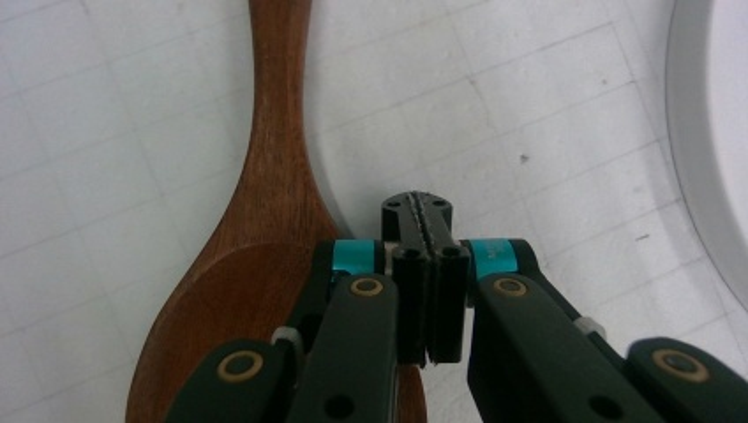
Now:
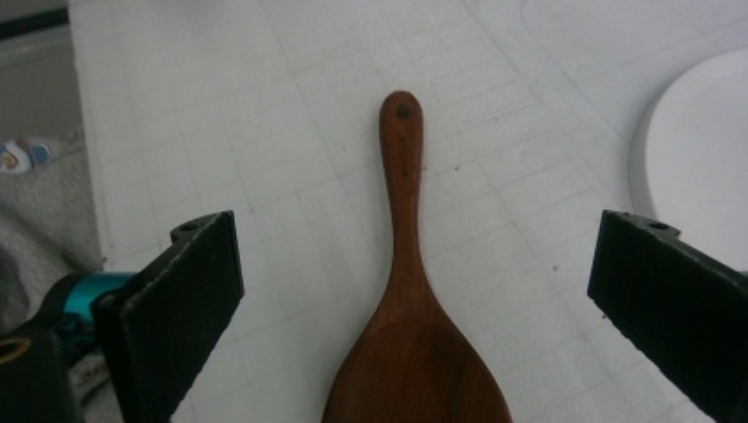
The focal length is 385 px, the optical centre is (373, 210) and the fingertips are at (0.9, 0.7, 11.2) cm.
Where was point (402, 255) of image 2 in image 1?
[267, 129]
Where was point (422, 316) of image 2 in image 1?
[295, 238]
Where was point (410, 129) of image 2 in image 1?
out of view
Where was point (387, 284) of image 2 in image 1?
[238, 181]
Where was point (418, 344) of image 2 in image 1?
[290, 278]
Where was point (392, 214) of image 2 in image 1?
[254, 50]
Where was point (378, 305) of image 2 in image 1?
[222, 217]
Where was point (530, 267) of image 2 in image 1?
[485, 154]
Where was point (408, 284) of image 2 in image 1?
[274, 183]
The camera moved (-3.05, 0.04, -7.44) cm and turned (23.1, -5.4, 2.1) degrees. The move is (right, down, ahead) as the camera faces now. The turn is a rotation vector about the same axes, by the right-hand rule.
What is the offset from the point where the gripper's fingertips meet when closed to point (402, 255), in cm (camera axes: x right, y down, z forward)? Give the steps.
Match in image 1: (267, 129)
Lens distortion: small
Corrected for the turn = (267, 129) rotated by (-23.1, 5.4, -2.1) degrees = (306, 290)
Shift in x = 306 - 402 = -96 px
Pixels from centre = 306 - 373 = -67 px
Depth = (focal length * move right - pixels from centre * move ahead) / shift = (385 * (-3.05) - (-67) * (-7.44)) / (-96) = (-1174.25 - 498.48) / (-96) = -1672.73 / (-96) = 17.4 cm
Right of the camera = (x - centre x) * depth / focal length = (402 - 373) * 17.4 / 385 = 1.3 cm
Down from the camera = (y - centre y) * depth / focal length = (255 - 210) * 17.4 / 385 = 2.0 cm
Offset = (right, down, depth) - fingertips = (1.3, 2.0, 17.4) - (0.9, 0.7, 11.2) = (0.4, 1.3, 6.2) cm
Between the fingers? no
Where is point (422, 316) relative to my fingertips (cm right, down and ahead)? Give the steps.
Match in image 1: (295, 238)
Lens distortion: small
Corrected for the turn = (295, 238) rotated by (-23.1, 5.4, -2.1) degrees = (330, 409)
Shift in y = 409 - 316 = 93 px
Pixels from centre = 409 - 210 = 199 px
Depth = (focal length * move down - pixels from centre * move ahead) / shift = (385 * 0.04 - 199 * (-7.44)) / 93 = (15.4 - (-1480.56)) / 93 = 1495.96 / 93 = 16.1 cm
Right of the camera = (x - centre x) * depth / focal length = (422 - 373) * 16.1 / 385 = 2.0 cm
Down from the camera = (y - centre y) * depth / focal length = (316 - 210) * 16.1 / 385 = 4.4 cm
Offset = (right, down, depth) - fingertips = (2.0, 4.4, 16.1) - (0.9, 0.7, 11.2) = (1.1, 3.7, 4.9) cm
Between the fingers? no
